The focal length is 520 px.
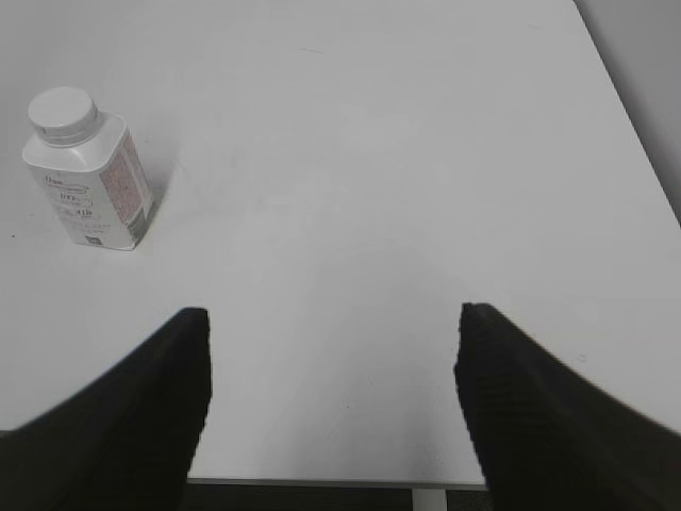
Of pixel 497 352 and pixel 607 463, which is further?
pixel 497 352

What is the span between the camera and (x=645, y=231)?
452 mm

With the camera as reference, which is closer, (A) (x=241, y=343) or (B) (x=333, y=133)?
(A) (x=241, y=343)

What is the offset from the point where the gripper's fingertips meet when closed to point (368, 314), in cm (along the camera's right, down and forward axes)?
(2.1, 3.4, 27.1)

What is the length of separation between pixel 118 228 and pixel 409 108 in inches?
11.74

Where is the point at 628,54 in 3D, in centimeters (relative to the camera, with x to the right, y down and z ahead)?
(31.6, -20.0, 58.3)

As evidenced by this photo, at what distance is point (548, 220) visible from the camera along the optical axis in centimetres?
45.3

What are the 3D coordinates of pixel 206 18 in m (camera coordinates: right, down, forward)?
(-0.154, -0.247, 0.597)

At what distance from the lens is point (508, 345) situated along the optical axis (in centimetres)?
9.7

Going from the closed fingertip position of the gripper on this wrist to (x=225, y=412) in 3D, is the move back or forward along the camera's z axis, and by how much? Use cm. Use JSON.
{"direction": "forward", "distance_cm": 22.5}

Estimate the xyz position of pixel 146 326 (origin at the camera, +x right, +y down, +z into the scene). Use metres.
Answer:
(-0.142, 0.065, 0.378)

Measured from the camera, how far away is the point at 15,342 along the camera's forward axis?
36.6 centimetres

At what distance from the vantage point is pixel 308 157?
0.483 meters

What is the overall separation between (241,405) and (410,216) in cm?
20.6

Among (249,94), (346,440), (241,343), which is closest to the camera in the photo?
(346,440)

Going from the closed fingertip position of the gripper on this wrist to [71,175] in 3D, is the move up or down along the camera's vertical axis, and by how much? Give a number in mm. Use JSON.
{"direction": "up", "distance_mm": 66}

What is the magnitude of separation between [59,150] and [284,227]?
0.564ft

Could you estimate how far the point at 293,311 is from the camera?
39.1cm

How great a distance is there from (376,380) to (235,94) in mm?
321

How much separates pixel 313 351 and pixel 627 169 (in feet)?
1.128

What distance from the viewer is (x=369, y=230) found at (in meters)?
0.438

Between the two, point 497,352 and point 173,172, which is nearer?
point 497,352

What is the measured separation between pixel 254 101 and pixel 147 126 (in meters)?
0.105

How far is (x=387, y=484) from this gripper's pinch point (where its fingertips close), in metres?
0.245

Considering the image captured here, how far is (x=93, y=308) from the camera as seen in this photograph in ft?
1.261

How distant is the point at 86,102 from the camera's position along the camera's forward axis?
1.119 ft

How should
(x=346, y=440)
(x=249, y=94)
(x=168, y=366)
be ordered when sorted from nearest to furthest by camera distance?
(x=168, y=366) → (x=346, y=440) → (x=249, y=94)
